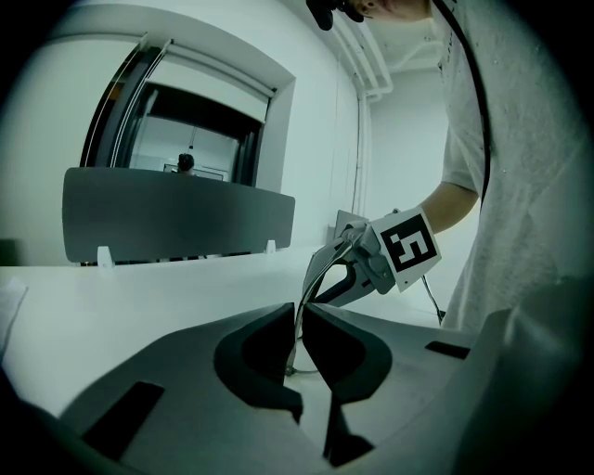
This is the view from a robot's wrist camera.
Determine whether point (362, 237) or point (329, 153) is closer to the camera. Tell me briefly.
Of point (362, 237) and point (329, 153), nearest the camera position is point (362, 237).
Depth-wise, point (365, 196) or point (264, 201): which comes first? Tell me briefly.
Comparing point (365, 196) and point (264, 201), the smaller distance from the camera belongs to point (264, 201).
Estimate depth: point (211, 257). Tell me briefly.
The estimated depth of point (211, 257) from the camera is 0.439 m.
How far is point (329, 153) away from point (362, 237)? Tell me briefly.
Measured in 3D, the distance from point (329, 153) to point (362, 237) is 1.074 m.
Depth reading at point (348, 115)? Tell me briefly.
Along the camera's viewing axis, point (348, 115) is 1.196 m out.
Estimate the real-world distance between point (264, 201) and point (365, 196). Tell me briefly.
As the crow flies, point (264, 201) to point (365, 196) is 1.369 m.
How far does point (368, 142) lie from the point of view of this shot? Tell me briefly.
Point (368, 142) lies at roughly 1.447 m from the camera.
